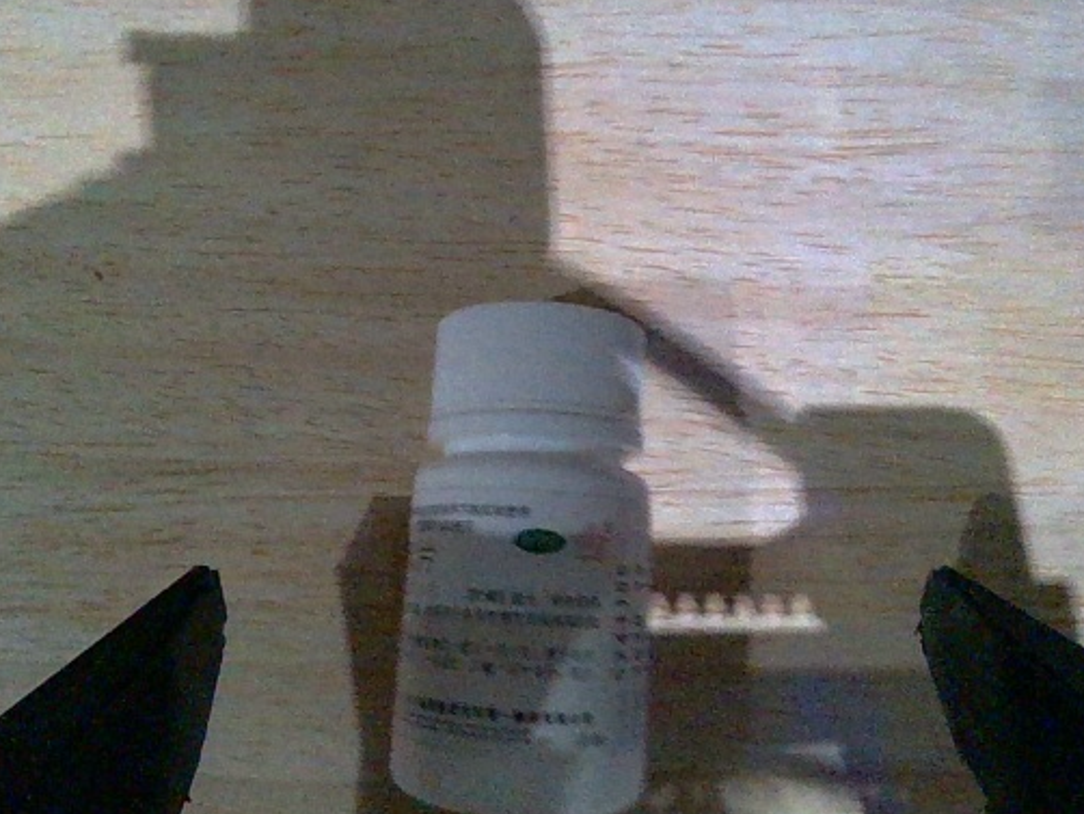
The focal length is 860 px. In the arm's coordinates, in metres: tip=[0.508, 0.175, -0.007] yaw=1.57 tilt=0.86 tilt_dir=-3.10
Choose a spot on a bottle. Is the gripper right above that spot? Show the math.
Bottle: pixel (523, 594)
Spot straight below the gripper: (564, 602)
Error right in the image ≈ -0.005 m
Error up in the image ≈ 0.000 m
Image right, in the arm's axes = (cos(yaw), sin(yaw)) = (cos(1.57), sin(1.57)) = (0.001, 1.000)
Image up, in the arm's axes = (-sin(yaw), cos(yaw)) = (-1.000, 0.001)
Move = error right × image right + error up × image up = -0.005 × (0.001, 1.000) + 0.000 × (-1.000, 0.001) = (0.000, -0.005) m
New position = tip + move = (0.508, 0.175) + (0.000, -0.005) = (0.508, 0.170) m
Length of the move = √(0.000² + (-0.005)²) = 0.005 m
Lined up (within 0.02 m)? 0.005 < 0.02, so yes
